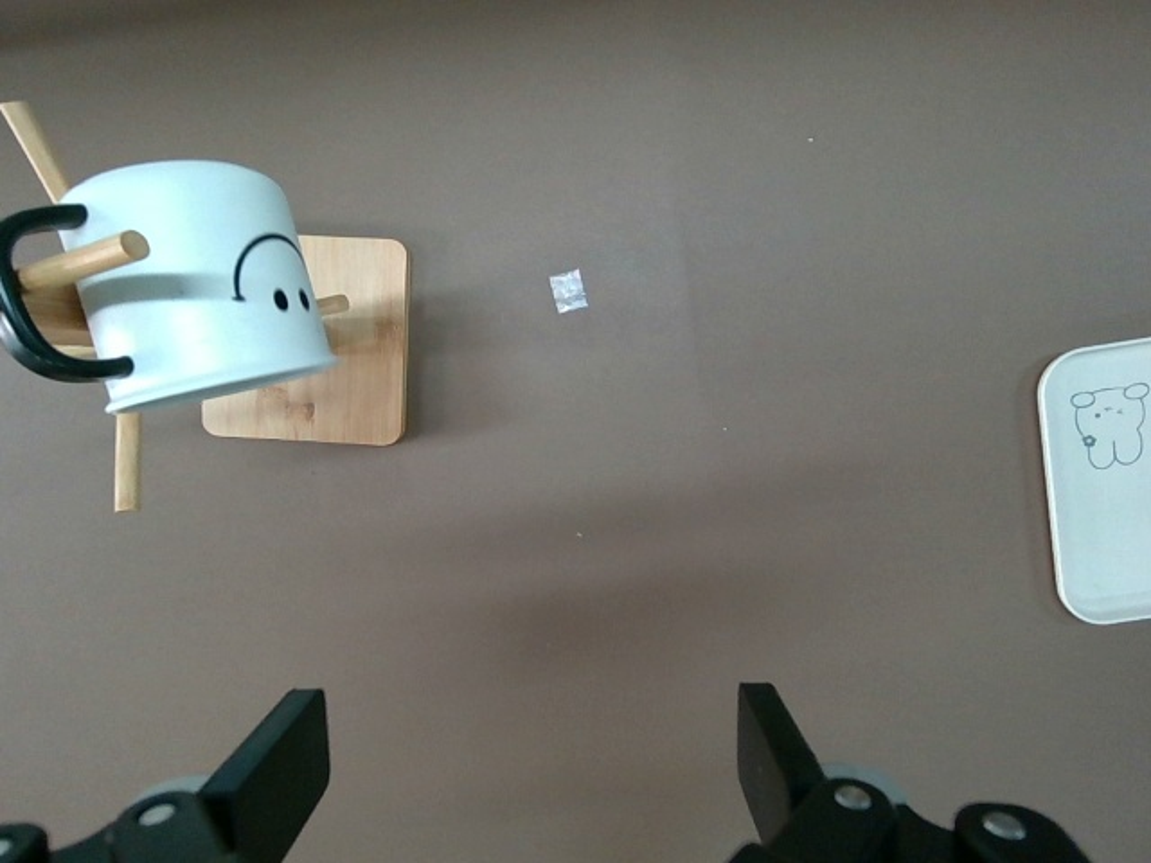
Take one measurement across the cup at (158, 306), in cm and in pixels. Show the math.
Real size ~ 8.8 cm
Edge pixels: (128, 166), (179, 401)
Size in the image = sqrt((179 - 128)**2 + (401 - 166)**2) = 240 px
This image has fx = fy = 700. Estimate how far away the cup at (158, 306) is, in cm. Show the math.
Depth = focal length * real size / size in the image = 700 * 8.8 / 240 = 25.7 cm
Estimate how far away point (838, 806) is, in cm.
10.2
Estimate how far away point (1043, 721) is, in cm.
56.1
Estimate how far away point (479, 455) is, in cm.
55.8
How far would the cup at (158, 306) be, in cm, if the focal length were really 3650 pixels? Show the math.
Depth = focal length * real size / size in the image = 3650 * 8.8 / 240 = 133.8 cm
